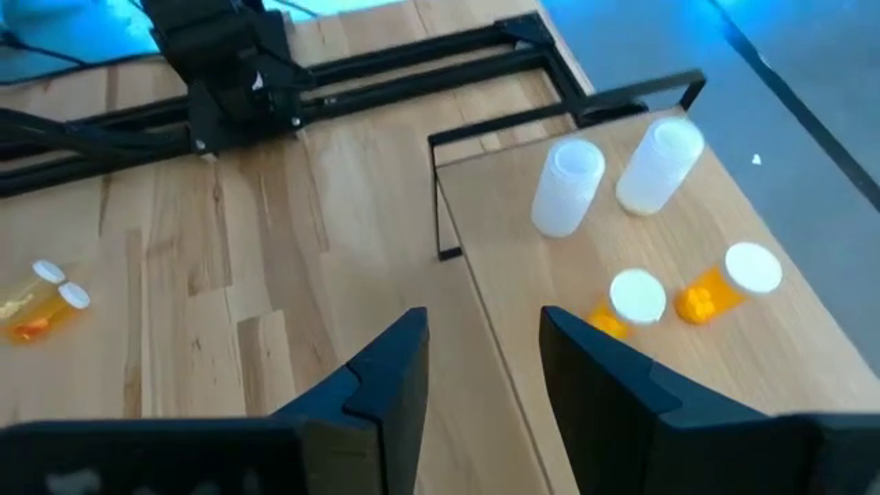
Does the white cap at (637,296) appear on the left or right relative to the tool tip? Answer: right
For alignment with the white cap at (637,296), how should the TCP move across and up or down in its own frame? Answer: 7.8 cm right, then 3.9 cm down
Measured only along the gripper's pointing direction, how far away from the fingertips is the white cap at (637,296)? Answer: 9.3 cm
